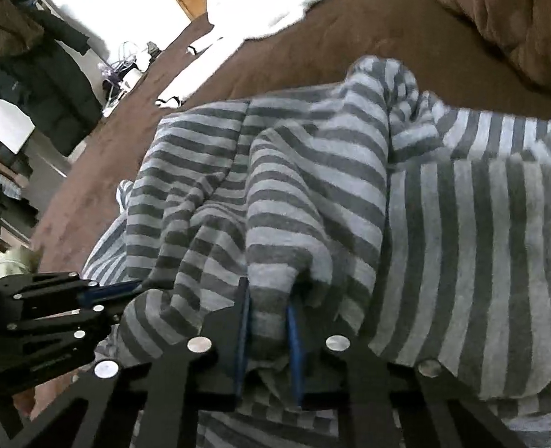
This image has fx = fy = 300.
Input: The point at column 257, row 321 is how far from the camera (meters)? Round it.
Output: 0.11 meters
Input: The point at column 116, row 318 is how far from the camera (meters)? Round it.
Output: 0.15 meters
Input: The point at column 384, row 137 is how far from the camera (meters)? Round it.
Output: 0.17 meters
